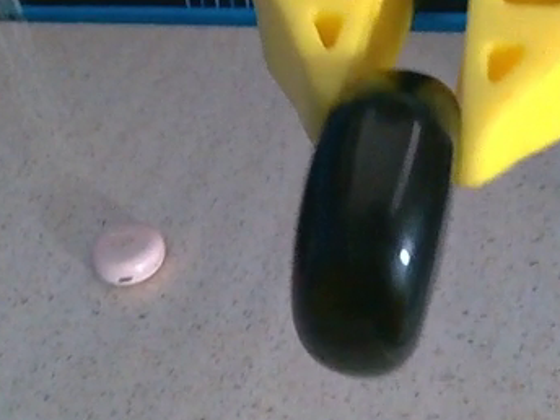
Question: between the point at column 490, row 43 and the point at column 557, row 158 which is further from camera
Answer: The point at column 557, row 158 is farther.

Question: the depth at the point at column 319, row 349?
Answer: The depth is 8.9 centimeters.

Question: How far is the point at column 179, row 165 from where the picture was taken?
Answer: I'd say 50.8 centimeters.

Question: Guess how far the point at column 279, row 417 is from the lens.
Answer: About 32.6 centimeters from the camera.

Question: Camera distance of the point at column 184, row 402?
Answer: About 34.0 centimeters.

